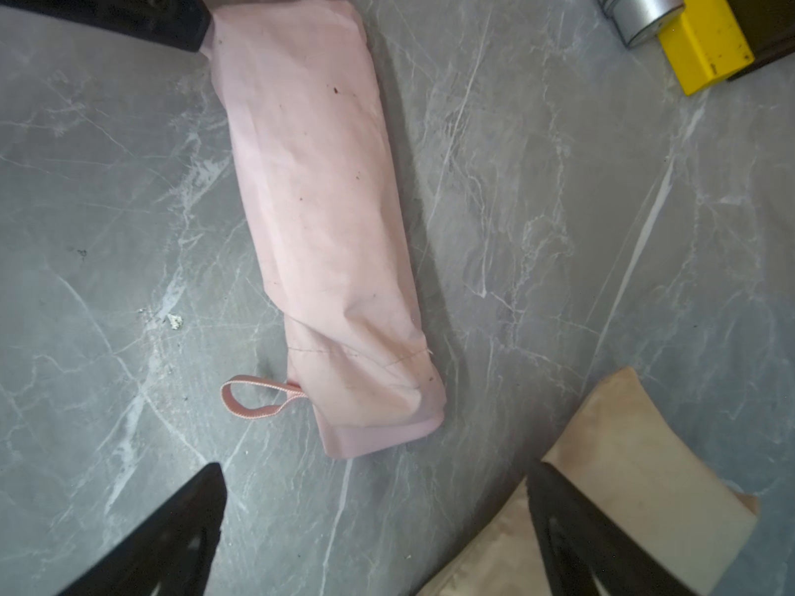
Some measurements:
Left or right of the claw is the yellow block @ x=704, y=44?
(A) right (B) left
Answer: A
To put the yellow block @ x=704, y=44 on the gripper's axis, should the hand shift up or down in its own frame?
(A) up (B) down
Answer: A
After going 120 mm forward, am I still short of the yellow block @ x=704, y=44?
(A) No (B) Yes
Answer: B
